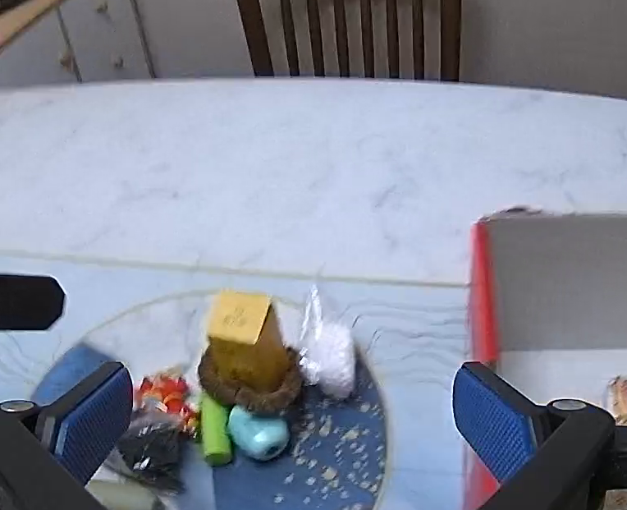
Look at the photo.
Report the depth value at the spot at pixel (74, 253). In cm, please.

The depth is 50.5 cm.

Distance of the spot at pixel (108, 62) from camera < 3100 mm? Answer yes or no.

yes

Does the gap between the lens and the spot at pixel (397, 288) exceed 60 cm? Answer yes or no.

no

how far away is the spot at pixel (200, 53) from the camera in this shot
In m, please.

Its depth is about 1.403 m.

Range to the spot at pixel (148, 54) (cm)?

Depth: 141.0 cm.

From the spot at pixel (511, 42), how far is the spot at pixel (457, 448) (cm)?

It comes to 113.8 cm.

